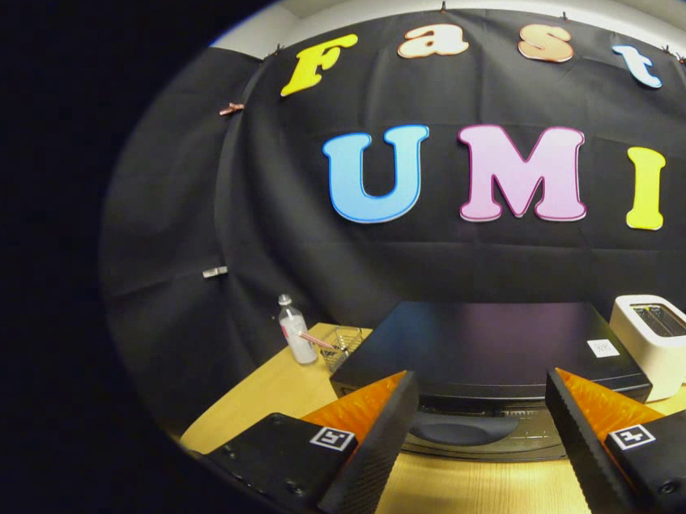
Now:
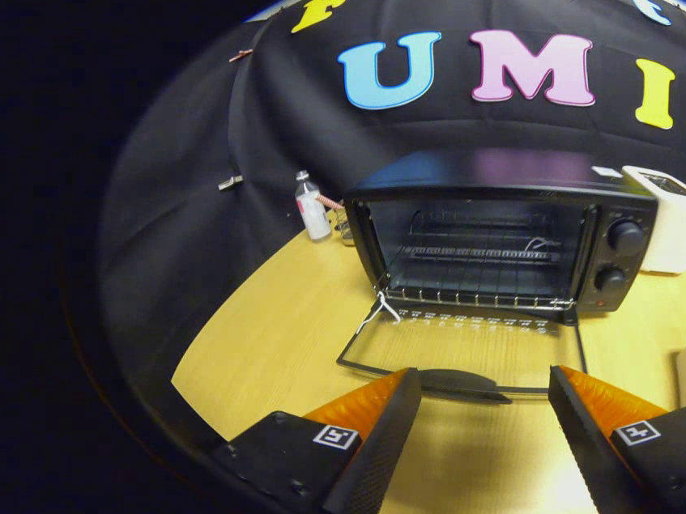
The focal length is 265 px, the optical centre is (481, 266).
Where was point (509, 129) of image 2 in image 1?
[500, 252]
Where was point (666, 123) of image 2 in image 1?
[657, 223]
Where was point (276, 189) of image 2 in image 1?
[262, 289]
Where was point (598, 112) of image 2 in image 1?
[589, 225]
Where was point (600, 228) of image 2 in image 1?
hidden
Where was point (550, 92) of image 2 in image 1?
[540, 207]
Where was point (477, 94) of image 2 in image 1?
[465, 212]
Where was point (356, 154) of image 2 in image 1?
[342, 269]
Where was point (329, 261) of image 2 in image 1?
[318, 388]
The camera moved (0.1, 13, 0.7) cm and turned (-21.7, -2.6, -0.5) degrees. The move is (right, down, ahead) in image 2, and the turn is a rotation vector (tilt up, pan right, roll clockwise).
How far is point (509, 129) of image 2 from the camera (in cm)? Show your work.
Match in image 1: (500, 252)
Lens distortion: too large to triangulate
Depth by eye ≈ 64.8 cm
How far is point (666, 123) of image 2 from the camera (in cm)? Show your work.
Match in image 1: (657, 223)
Lens distortion: too large to triangulate
Depth by eye ≈ 58.2 cm
